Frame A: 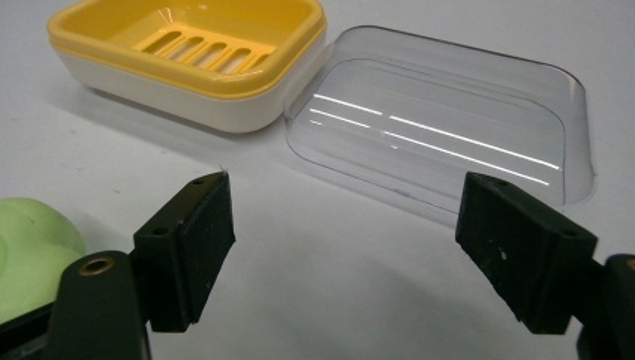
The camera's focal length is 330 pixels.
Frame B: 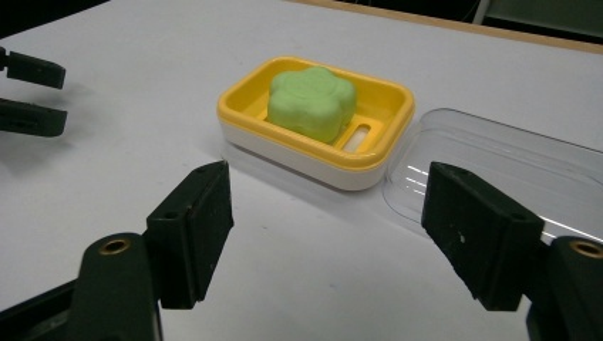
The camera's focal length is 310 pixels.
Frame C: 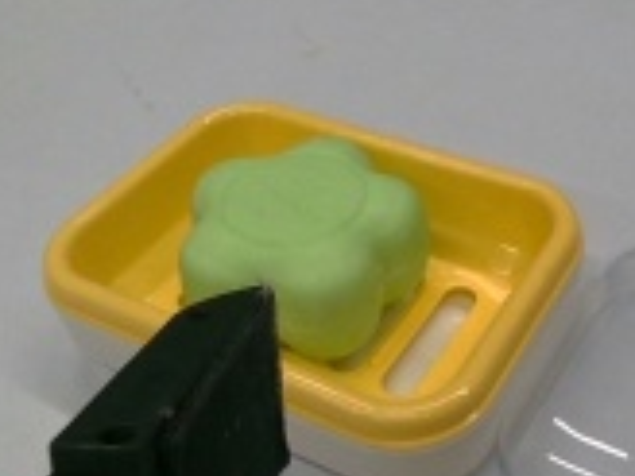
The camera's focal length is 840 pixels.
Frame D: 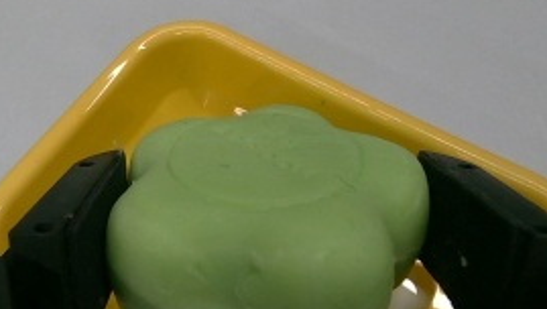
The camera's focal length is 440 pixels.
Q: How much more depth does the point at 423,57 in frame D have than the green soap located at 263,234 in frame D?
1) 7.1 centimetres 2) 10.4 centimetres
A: 2
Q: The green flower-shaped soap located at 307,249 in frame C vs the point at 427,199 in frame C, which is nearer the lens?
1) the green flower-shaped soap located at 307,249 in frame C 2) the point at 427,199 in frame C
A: 1
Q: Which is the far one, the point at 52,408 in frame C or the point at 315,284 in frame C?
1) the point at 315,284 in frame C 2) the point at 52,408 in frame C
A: 2
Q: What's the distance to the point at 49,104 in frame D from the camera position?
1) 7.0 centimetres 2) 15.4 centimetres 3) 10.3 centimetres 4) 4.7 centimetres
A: 2
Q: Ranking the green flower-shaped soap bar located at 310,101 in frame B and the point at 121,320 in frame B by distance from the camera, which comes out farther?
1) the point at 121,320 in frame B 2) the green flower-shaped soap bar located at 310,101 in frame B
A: 2
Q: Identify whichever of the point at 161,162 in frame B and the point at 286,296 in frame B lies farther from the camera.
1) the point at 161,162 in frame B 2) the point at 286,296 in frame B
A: 1
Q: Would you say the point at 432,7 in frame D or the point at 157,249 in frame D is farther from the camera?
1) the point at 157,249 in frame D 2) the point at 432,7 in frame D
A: 2
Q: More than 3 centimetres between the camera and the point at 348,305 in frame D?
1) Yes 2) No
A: 1
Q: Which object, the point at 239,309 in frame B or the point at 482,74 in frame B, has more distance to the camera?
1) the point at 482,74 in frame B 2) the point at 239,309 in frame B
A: 1
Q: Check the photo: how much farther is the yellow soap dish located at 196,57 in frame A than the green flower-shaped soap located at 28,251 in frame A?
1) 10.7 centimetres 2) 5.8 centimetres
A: 1
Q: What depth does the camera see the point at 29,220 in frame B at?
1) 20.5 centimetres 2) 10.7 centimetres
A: 1
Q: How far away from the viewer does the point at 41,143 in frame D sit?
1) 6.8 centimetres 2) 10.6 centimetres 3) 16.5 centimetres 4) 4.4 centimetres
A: 2
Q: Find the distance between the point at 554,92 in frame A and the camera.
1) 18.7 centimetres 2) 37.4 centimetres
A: 1
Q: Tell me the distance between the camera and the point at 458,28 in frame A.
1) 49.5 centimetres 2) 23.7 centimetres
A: 2
